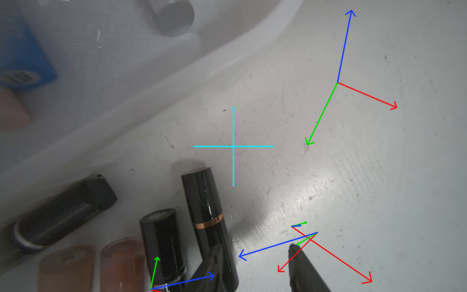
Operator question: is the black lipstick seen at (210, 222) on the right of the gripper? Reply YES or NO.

NO

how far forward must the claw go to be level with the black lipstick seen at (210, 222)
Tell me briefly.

Estimated 1.2 centimetres.

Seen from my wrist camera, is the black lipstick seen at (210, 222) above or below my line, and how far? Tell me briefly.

Approximately 0.6 centimetres up.

